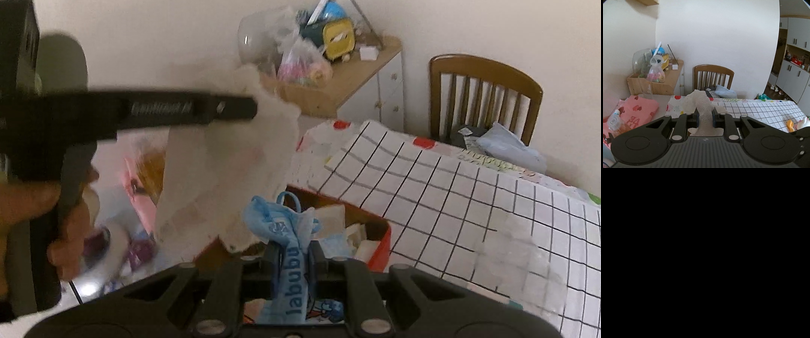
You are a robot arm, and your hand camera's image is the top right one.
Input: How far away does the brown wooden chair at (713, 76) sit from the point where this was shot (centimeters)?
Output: 117.3 cm, roughly.
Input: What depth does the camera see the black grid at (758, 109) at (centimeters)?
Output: Close to 51.9 cm.
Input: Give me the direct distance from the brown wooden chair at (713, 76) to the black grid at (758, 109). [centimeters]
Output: That's roughly 74.4 cm.
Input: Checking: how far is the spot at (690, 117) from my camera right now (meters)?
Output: 0.105 m, roughly.
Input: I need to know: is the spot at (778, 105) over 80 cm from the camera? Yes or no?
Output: no
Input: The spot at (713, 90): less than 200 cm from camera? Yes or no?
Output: yes
